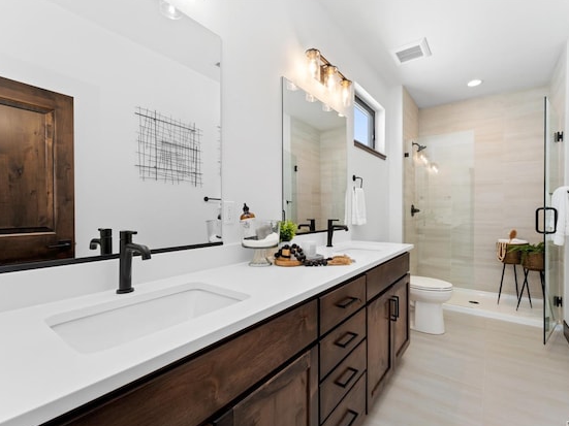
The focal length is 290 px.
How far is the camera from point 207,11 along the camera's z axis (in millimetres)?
1300

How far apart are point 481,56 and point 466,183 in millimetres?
1486

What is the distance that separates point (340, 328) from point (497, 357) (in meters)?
1.79

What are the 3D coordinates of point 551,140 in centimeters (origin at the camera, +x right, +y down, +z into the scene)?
(225, -61, 225)

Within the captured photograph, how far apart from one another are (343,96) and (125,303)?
2.12 meters

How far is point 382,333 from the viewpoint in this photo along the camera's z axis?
60.2 inches

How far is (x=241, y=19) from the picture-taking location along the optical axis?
1450mm

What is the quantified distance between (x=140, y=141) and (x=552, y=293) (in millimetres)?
3330

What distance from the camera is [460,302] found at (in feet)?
10.3

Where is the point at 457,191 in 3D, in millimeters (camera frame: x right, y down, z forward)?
(2217, -275, 3487)

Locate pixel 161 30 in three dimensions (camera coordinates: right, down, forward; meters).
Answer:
(-0.48, -0.72, 1.16)

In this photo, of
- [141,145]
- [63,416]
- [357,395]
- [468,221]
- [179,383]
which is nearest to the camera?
[63,416]

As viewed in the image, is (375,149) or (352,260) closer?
(352,260)

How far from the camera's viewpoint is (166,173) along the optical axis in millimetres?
1156

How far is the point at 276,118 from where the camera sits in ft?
5.50

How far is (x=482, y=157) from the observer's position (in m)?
3.41

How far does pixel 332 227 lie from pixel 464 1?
182 cm

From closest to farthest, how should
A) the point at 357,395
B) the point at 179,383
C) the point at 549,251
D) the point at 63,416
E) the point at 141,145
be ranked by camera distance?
1. the point at 63,416
2. the point at 179,383
3. the point at 141,145
4. the point at 357,395
5. the point at 549,251

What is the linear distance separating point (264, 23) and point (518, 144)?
331 cm

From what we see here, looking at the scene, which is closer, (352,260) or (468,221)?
(352,260)

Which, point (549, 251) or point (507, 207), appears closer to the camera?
point (549, 251)

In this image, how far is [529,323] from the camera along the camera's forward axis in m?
2.60

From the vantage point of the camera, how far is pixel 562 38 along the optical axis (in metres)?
2.26
